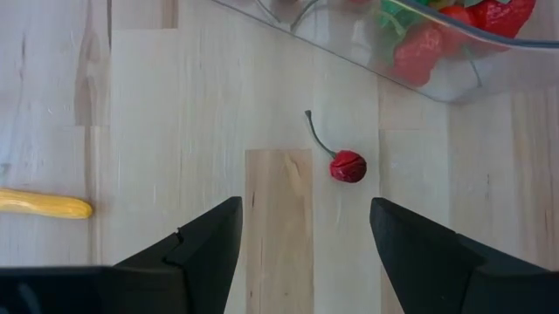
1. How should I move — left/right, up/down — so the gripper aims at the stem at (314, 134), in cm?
right: 1.1 cm, then up: 0.8 cm
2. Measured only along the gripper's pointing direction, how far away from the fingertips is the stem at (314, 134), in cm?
8.0 cm
